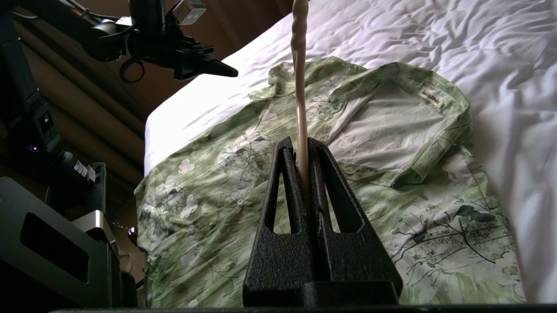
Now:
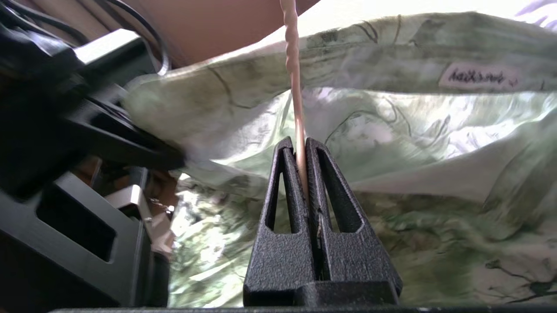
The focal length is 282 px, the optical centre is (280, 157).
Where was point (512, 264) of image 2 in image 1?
[406, 225]
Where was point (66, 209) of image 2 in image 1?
[41, 236]
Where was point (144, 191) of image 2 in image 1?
[105, 215]
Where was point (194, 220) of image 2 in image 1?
[167, 233]
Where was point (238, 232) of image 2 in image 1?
[212, 236]
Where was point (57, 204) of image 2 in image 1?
[32, 232]
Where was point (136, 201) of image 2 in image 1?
[101, 224]
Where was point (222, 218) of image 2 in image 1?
[196, 227]
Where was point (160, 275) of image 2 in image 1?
[130, 293]
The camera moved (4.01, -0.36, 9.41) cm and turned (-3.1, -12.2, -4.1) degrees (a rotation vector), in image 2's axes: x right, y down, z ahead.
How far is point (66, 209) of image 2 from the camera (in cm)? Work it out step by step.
In image 1: (41, 236)
Lens distortion: small
Corrected for the turn = (41, 236) rotated by (3.1, 12.2, 4.1) degrees = (128, 197)
Parallax in x = 128 − 66 = 62 px
Pixels from centre = 128 − 280 = -152 px
Depth = (focal length × move right − pixels from centre × move ahead) / parallax = (282 × 4.01 − (-152) × 9.41) / 62 = (1130.82 − (-1430.32)) / 62 = 2561.14 / 62 = 41.3 cm
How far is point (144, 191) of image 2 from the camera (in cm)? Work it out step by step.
In image 1: (105, 215)
Lens distortion: small
Corrected for the turn = (105, 215) rotated by (3.1, 12.2, 4.1) degrees = (178, 185)
Parallax in x = 178 − 144 = 34 px
Pixels from centre = 178 − 280 = -102 px
Depth = (focal length × move right − pixels from centre × move ahead) / parallax = (282 × 4.01 − (-102) × 9.41) / 34 = (1130.82 − (-959.82)) / 34 = 2090.64 / 34 = 61.5 cm
